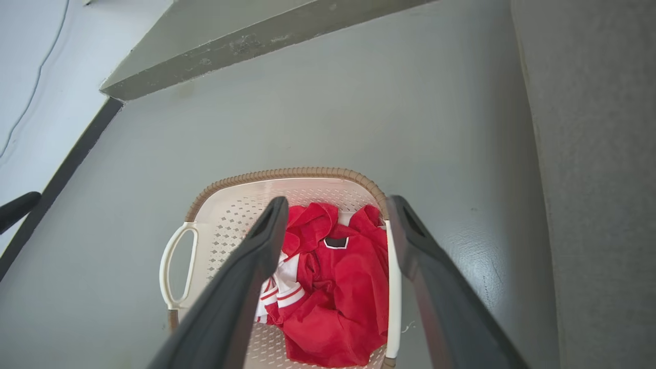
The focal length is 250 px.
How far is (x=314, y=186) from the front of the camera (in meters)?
0.30
